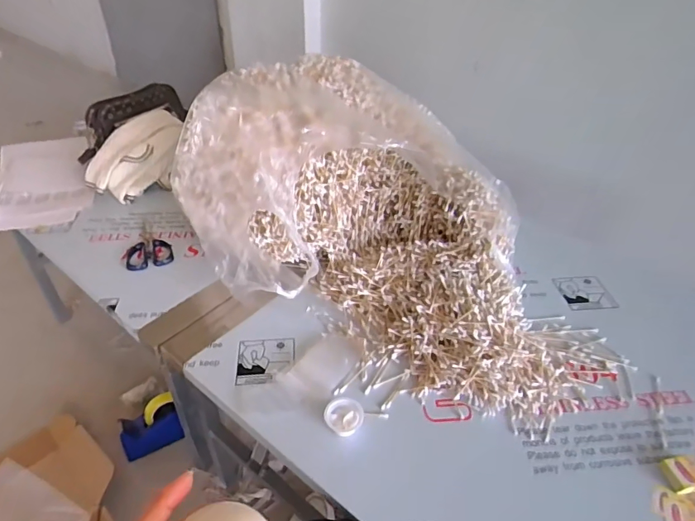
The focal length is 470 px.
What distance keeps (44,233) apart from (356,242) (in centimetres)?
68.5

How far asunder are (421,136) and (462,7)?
0.79 m

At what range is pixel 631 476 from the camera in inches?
24.17

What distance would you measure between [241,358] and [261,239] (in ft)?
0.73

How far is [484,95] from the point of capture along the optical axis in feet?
4.92

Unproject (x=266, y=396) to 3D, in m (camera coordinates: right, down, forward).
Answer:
(-0.121, 0.202, 0.693)

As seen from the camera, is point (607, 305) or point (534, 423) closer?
point (534, 423)

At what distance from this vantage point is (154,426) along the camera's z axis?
3.489 feet

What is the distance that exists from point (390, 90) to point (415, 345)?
0.52 m

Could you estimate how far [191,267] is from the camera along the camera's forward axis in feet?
3.01

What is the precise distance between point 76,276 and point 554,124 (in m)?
1.25

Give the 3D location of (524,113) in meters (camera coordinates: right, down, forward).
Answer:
(0.528, -0.438, 1.401)

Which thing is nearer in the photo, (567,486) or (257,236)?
(567,486)

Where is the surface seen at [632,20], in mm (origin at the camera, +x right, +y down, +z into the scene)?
(698, -589, 1155)

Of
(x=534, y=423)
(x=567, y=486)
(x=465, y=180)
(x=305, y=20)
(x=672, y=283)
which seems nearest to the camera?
(x=567, y=486)

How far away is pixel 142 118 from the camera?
1134 mm

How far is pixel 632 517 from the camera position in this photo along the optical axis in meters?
0.58

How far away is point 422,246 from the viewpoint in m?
0.86

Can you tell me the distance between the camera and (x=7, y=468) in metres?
0.92

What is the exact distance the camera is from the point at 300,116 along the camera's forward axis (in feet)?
2.85

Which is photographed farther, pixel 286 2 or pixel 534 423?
pixel 286 2

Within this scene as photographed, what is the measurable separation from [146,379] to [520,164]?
1.21 metres

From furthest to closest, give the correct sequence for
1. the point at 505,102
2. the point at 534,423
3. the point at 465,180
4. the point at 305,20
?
1. the point at 305,20
2. the point at 505,102
3. the point at 465,180
4. the point at 534,423
